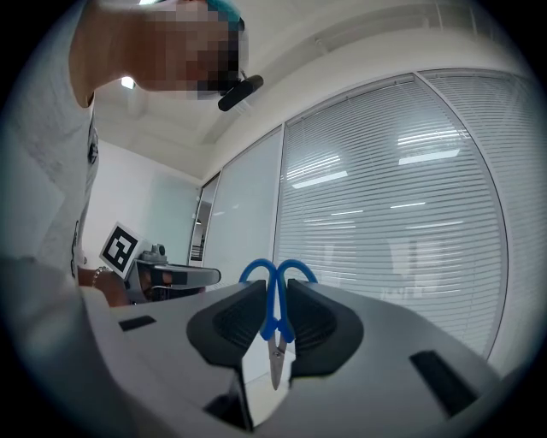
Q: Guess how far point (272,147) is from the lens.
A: The camera is 1016 mm from point (272,147).
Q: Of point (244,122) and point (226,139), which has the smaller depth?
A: Point (244,122) is in front.
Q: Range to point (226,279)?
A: It's 981 mm away.
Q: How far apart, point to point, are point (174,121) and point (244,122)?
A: Roughly 1626 mm.
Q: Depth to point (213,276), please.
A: 188 mm, roughly.
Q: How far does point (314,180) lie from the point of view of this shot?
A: 693 mm.
